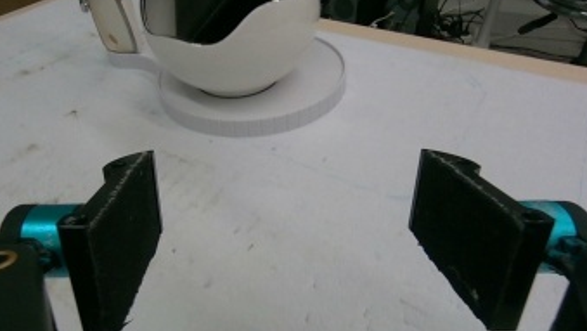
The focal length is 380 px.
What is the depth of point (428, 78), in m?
0.328
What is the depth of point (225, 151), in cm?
27.4
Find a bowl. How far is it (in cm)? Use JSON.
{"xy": [231, 40], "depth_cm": 24.2}
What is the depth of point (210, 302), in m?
0.188
